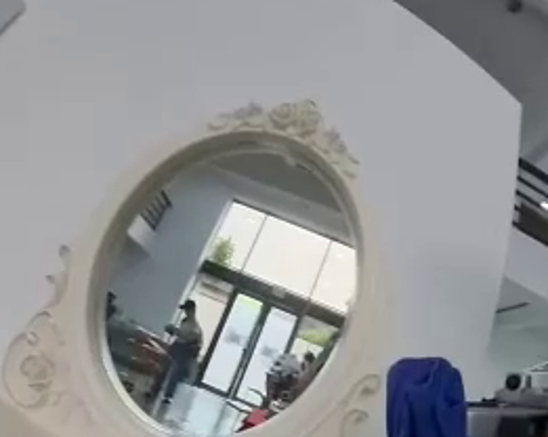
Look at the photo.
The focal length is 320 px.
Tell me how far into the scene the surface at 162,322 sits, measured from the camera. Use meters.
0.542

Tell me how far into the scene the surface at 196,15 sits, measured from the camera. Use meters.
0.831

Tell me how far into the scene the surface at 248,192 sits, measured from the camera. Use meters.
0.648

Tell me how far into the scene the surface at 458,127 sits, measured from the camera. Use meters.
0.707

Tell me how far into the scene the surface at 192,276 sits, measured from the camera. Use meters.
0.581

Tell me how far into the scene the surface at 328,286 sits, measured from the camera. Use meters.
0.557

